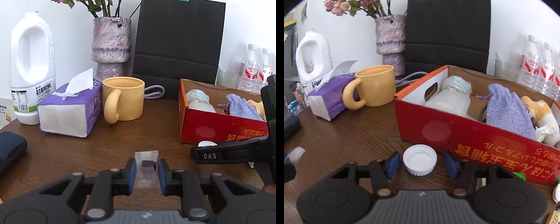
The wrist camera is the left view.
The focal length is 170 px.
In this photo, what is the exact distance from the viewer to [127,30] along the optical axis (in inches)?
20.13

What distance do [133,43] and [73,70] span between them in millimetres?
290

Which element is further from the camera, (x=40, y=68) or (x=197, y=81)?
(x=197, y=81)

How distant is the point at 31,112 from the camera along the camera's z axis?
316 millimetres

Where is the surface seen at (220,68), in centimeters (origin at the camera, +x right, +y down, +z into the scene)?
(29.8, -16.0, 56.9)

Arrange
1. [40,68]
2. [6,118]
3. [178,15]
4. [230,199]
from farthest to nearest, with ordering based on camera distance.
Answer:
[6,118], [178,15], [40,68], [230,199]

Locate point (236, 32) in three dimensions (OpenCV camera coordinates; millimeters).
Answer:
(350, -292, 505)

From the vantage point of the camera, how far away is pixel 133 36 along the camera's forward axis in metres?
0.561

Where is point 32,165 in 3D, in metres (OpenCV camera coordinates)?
(-0.167, 0.081, 0.227)

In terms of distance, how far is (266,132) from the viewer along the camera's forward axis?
270 millimetres

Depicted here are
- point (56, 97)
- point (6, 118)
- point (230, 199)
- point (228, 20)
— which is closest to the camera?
point (230, 199)

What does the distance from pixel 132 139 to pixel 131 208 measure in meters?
0.150

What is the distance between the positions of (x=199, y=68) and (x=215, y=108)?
0.131m

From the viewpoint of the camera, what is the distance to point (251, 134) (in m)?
0.278

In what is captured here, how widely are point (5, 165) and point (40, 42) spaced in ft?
0.847

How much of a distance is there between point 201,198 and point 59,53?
76.2 centimetres

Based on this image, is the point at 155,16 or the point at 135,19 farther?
the point at 135,19

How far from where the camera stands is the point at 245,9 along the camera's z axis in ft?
1.510

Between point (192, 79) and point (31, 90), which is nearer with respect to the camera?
point (31, 90)

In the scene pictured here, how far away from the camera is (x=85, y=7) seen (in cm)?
57.3

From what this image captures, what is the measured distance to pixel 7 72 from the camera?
2.530 feet

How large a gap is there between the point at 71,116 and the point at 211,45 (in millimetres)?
415

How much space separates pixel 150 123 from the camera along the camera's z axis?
15.00 inches
